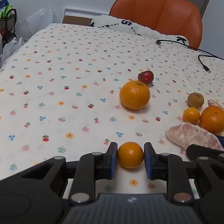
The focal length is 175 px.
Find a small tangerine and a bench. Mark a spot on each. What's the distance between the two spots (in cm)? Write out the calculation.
Small tangerine: at (130, 155), depth ≈ 14.2 cm
Bench: at (63, 89), depth ≈ 22.5 cm
Offset in the image plane ≈ 11.2 cm
Depth offset = 22.5 - 14.2 = 8.3 cm
Distance = √(offset in the image plane² + depth offset²) = √(11.2² + 8.3²) = 13.9 cm
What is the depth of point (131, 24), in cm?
76.4
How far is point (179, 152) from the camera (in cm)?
19.9
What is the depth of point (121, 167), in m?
0.16
